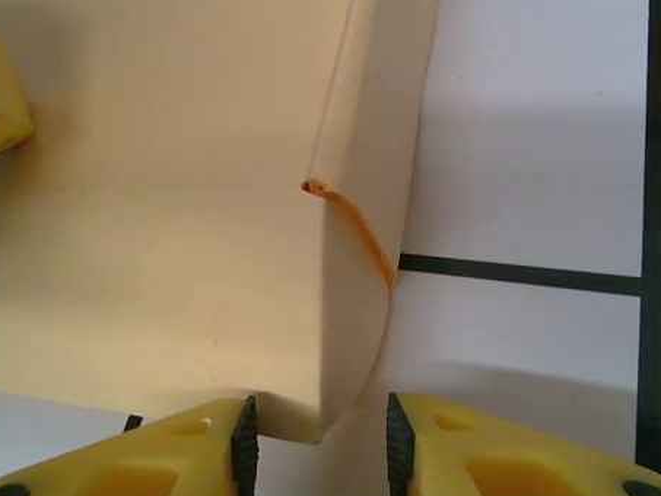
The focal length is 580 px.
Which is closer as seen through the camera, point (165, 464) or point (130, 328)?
point (165, 464)

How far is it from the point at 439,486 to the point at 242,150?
0.064m

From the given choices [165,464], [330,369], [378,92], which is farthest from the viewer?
[378,92]

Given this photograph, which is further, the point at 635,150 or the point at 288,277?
the point at 635,150

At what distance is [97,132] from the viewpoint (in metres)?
0.119

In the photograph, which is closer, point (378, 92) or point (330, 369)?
point (330, 369)

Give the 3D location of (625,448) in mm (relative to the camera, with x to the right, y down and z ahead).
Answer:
(48, 33, 97)

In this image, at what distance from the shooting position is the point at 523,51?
5.54 inches

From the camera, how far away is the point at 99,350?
3.95 inches

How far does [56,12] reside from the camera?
14.4 cm

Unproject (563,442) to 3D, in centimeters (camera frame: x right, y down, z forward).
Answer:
(2.9, 2.4, 7.4)

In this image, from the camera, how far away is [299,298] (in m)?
0.090

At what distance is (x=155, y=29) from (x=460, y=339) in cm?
9.4

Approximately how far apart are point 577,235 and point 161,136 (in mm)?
85

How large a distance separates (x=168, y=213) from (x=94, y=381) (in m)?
0.033

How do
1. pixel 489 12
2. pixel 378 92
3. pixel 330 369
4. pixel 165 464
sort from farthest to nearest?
pixel 489 12 → pixel 378 92 → pixel 330 369 → pixel 165 464

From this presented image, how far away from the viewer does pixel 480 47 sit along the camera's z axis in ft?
0.478

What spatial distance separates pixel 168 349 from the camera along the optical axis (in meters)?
0.095

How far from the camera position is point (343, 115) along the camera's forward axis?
0.100 metres

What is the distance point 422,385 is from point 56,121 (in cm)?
9.7

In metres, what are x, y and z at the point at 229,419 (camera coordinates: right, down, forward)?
(-0.014, 0.024, 0.080)

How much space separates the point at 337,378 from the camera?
0.094m

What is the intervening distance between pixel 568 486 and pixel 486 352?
4.6 cm
